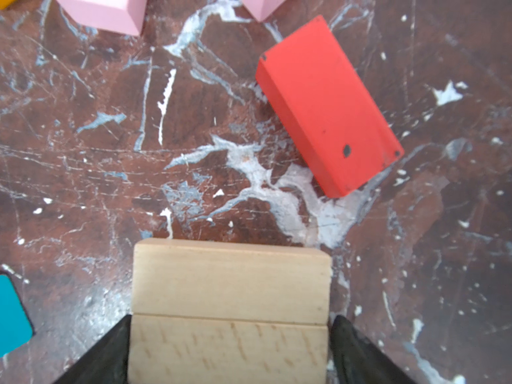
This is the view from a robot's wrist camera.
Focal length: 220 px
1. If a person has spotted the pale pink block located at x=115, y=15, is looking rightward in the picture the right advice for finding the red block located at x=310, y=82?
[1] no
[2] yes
2
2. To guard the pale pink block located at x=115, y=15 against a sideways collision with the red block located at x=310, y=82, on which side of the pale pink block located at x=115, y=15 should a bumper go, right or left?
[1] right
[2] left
1
